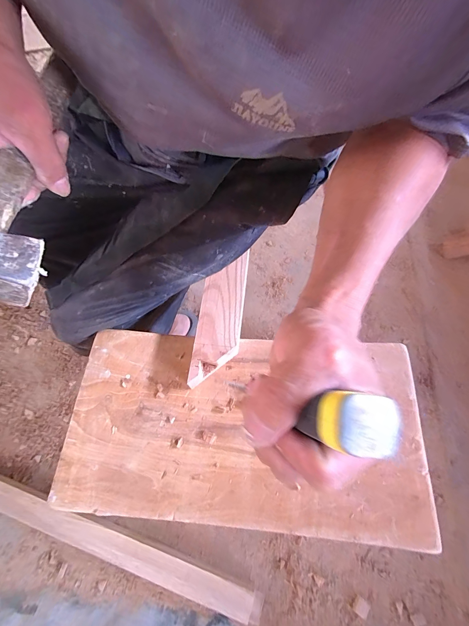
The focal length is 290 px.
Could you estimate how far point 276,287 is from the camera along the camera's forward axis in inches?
39.80

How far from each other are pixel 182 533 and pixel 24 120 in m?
0.873

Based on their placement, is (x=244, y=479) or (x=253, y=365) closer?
(x=244, y=479)

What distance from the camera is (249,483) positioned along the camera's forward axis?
0.362 meters

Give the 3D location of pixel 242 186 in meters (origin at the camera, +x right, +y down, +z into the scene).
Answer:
(0.009, -0.142, 0.332)

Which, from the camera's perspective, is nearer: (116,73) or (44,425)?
(116,73)

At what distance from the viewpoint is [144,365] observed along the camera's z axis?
1.399ft

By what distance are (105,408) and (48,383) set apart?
0.642 meters

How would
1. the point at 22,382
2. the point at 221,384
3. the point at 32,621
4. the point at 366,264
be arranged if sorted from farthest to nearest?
the point at 22,382 → the point at 32,621 → the point at 221,384 → the point at 366,264

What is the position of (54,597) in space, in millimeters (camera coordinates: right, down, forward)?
(-421, 665, 687)

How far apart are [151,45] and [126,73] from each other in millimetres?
38

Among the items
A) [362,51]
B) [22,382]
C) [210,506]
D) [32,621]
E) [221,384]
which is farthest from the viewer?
[22,382]

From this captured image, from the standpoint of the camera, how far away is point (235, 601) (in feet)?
2.033

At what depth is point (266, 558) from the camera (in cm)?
71.2

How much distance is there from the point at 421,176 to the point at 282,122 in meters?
0.120

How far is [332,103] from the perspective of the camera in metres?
0.200

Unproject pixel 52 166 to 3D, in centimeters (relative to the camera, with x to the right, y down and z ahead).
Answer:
(-15.9, -12.7, 25.6)

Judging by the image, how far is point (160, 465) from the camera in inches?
14.68

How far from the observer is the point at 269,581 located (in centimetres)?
68.9

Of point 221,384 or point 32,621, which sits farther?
point 32,621

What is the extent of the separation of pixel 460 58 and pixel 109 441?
478 mm

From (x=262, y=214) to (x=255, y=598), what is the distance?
0.794m

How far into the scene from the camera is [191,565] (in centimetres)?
66.1
